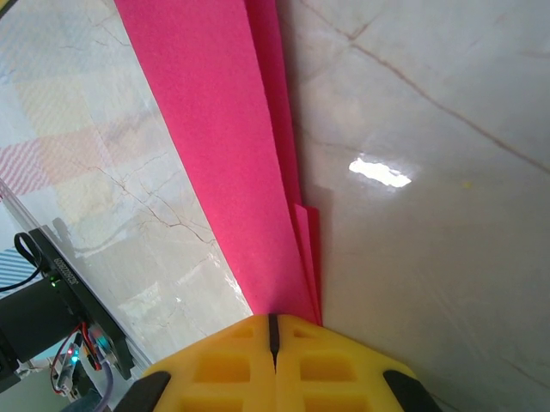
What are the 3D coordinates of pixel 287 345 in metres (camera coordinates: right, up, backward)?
(0.004, -0.029, -0.072)

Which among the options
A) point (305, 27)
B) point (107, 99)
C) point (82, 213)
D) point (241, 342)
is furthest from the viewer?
point (82, 213)

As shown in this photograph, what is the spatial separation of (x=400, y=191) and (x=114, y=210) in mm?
141

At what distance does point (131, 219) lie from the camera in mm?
147

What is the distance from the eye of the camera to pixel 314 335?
0.077 m

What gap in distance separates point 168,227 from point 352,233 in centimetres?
7.8

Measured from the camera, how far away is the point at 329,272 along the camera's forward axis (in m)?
0.072

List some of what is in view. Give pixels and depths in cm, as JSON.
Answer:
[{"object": "layered paper", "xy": [223, 129], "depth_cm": 7.1}, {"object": "lit circuit board", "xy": [70, 350], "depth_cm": 34.6}]

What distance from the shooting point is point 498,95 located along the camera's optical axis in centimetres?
3.9

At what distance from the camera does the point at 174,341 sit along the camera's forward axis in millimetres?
179

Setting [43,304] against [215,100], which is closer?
[215,100]

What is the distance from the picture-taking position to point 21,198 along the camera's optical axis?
1.224ft

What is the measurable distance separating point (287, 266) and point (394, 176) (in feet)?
0.112

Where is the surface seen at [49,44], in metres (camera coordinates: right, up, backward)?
(-0.086, 0.063, -0.130)

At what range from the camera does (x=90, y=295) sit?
0.999 feet

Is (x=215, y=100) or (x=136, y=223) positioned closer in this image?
(x=215, y=100)

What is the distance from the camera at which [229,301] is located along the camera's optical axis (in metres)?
0.113
